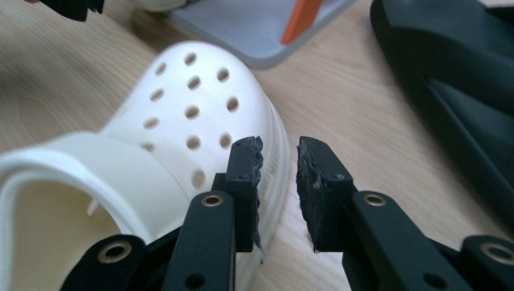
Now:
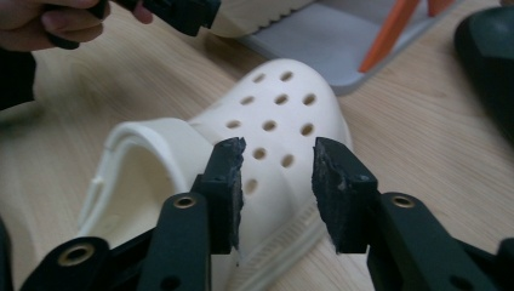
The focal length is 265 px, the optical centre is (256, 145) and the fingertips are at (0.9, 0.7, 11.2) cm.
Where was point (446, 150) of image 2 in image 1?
[358, 117]
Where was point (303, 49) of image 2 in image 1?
[229, 22]
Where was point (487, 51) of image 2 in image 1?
[396, 22]
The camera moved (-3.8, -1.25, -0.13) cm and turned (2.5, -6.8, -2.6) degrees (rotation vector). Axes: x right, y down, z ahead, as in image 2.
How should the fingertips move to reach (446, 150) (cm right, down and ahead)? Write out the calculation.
Same point in image 1: (358, 117)
Lens distortion: small
Without the rotation = (358, 117) rotated by (-2.5, 6.8, 2.6) degrees = (397, 133)
Parallax in x = 397 - 446 = -49 px
Pixels from centre = 397 - 256 = 141 px
Depth = (focal length * move right - pixels from centre * move ahead) / parallax = (265 * (-3.8) - 141 * (-0.13)) / (-49) = (-1007 - (-18.33)) / (-49) = -988.67 / (-49) = 20.2 cm
Right of the camera ≈ 14.7 cm
Down from the camera ≈ 0.4 cm
From the fingertips = (right, down, depth) - fingertips = (14.7, 0.4, 20.2) - (0.9, 0.7, 11.2) = (13.8, -0.3, 9.0) cm
Between the fingers? no
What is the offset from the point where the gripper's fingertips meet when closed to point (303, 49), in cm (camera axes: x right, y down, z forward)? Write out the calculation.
Same point in image 1: (229, 22)
Lens distortion: small
Without the rotation = (229, 22) rotated by (-2.5, 6.8, 2.6) degrees = (266, 36)
Parallax in x = 266 - 303 = -37 px
Pixels from centre = 266 - 256 = 10 px
Depth = (focal length * move right - pixels from centre * move ahead) / parallax = (265 * (-3.8) - 10 * (-0.13)) / (-37) = (-1007 - (-1.3)) / (-37) = -1005.7 / (-37) = 27.2 cm
Right of the camera = (x - centre x) * depth / focal length = (303 - 256) * 27.2 / 265 = 4.8 cm
Down from the camera = (y - centre y) * depth / focal length = (49 - 145) * 27.2 / 265 = -9.9 cm
From the fingertips = (right, down, depth) - fingertips = (4.8, -9.9, 27.2) - (0.9, 0.7, 11.2) = (3.9, -10.6, 16.0) cm
Between the fingers? no
